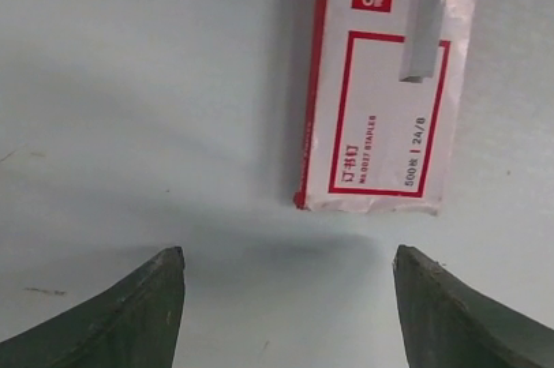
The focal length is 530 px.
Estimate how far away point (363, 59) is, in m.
0.14
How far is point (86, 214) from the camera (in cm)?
14.3
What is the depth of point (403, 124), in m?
0.14
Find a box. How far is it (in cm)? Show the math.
Location: (393, 7)
Endpoints: (310, 73), (460, 88)
Apparent span = sqrt((460 - 310)^2 + (88 - 73)^2) = 151 px
Actual span ≈ 4.0 cm
Depth = focal length * actual span / apparent span = 530 * 4.0 / 151 = 14.0 cm
